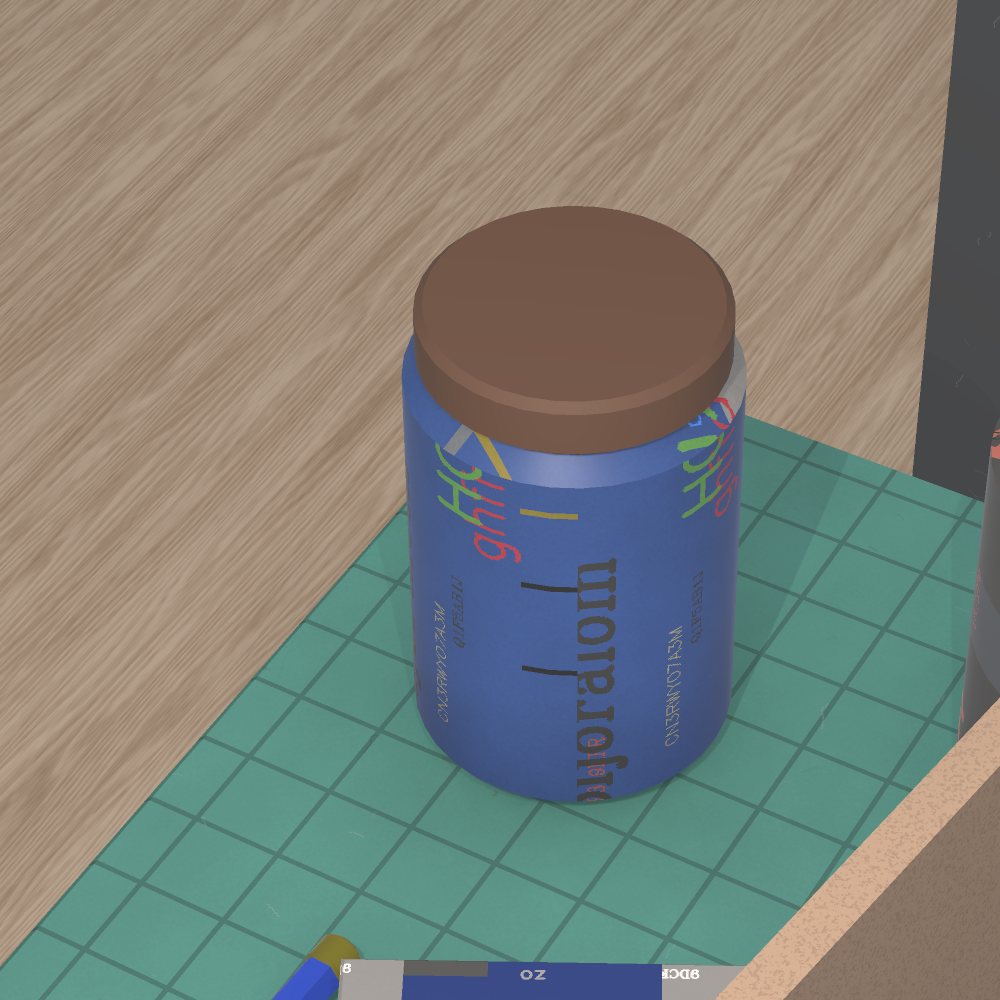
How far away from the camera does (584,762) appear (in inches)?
30.74

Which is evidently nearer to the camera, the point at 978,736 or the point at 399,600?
the point at 978,736

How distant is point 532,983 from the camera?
0.718 m

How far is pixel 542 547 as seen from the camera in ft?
2.412

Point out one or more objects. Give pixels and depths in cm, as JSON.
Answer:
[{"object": "jar", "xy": [573, 501], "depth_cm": 72.5}]

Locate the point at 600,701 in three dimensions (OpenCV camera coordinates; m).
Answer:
(0.023, 0.045, 0.768)

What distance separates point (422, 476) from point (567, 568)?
0.126ft

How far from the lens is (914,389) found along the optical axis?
2215mm

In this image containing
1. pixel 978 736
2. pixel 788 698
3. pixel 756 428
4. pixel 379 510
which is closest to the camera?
pixel 978 736

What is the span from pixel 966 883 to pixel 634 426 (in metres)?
0.161

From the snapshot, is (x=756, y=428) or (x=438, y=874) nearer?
(x=438, y=874)

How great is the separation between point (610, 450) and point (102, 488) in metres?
1.462

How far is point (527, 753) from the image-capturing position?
78.1cm

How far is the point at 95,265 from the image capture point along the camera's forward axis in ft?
7.606

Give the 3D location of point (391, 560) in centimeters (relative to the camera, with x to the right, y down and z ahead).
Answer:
(-2.7, 1.5, 85.8)

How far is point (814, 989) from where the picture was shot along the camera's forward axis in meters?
0.549

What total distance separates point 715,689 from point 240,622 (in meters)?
1.294

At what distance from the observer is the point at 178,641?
2.057 m
